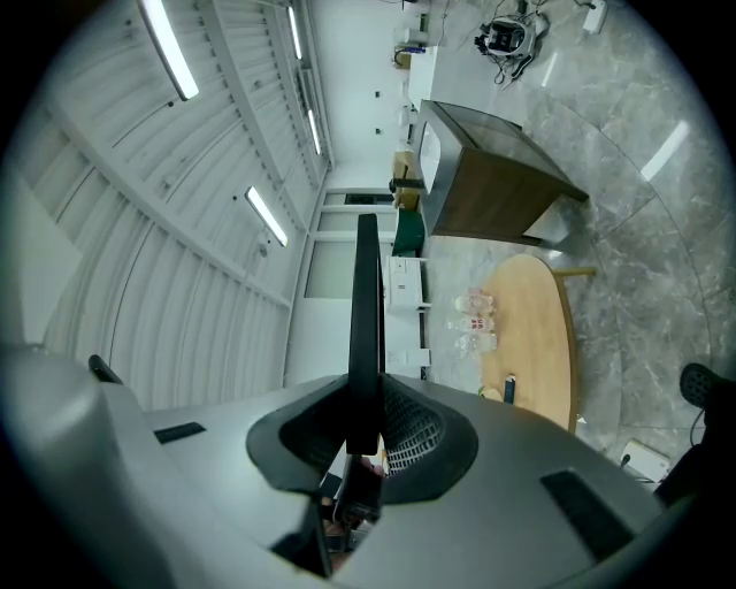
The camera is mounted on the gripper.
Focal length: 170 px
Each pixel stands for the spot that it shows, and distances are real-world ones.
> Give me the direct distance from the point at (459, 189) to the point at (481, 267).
They're about 1.18 m apart.
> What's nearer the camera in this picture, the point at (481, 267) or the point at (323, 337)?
The point at (481, 267), it seems.
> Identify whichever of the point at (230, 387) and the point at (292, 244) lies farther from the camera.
The point at (292, 244) is more distant.
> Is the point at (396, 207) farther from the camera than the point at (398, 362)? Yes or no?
Yes
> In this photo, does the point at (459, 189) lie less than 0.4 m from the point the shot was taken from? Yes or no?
No
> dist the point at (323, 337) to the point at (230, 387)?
About 1.83 m apart.
